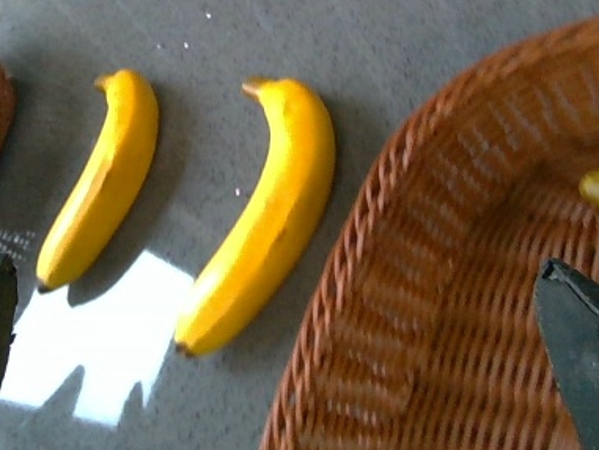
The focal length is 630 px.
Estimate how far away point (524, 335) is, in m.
0.29
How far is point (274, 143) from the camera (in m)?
0.39
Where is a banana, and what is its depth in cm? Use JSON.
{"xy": [268, 238], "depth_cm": 35.0}
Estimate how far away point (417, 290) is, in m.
0.31
